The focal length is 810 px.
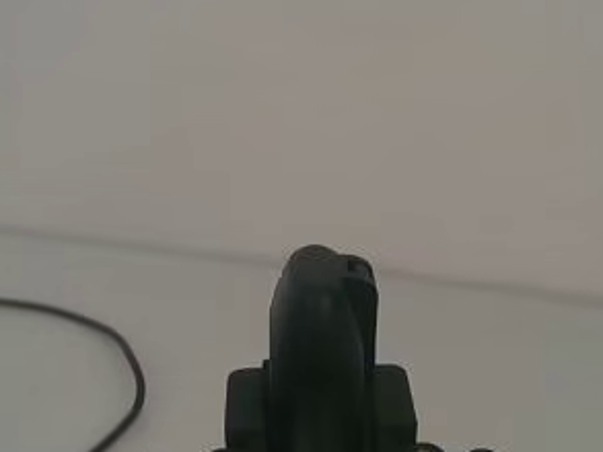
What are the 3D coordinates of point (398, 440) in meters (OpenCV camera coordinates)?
(0.019, 0.042, 0.156)

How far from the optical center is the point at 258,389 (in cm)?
16.4

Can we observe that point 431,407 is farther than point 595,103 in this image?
No

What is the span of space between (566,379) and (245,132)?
10.59 inches

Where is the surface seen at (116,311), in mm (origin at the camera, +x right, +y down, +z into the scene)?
(-119, 55, 517)

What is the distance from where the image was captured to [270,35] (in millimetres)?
539

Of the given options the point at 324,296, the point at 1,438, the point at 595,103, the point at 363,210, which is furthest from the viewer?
the point at 363,210

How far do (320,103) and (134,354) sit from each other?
0.210 m

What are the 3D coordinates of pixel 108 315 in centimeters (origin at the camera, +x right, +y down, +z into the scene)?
(-12.4, 5.7, 51.4)

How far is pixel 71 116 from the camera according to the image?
1.954ft

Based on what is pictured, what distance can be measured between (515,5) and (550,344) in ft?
0.689

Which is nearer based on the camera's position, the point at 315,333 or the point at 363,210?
the point at 315,333

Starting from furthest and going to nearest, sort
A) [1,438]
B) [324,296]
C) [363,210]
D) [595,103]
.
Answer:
[363,210], [595,103], [1,438], [324,296]

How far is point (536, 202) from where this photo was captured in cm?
55.5

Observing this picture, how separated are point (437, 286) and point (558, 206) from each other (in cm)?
9.8

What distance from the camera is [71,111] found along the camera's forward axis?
59.4 centimetres

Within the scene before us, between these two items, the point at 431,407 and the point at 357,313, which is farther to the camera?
the point at 431,407

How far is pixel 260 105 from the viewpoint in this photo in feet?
1.844

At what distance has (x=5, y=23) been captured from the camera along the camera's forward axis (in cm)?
57.3

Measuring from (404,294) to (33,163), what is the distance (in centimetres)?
30.0

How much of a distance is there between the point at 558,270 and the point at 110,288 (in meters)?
0.312

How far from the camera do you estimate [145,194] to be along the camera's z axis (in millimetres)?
611

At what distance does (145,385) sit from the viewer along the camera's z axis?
0.451m
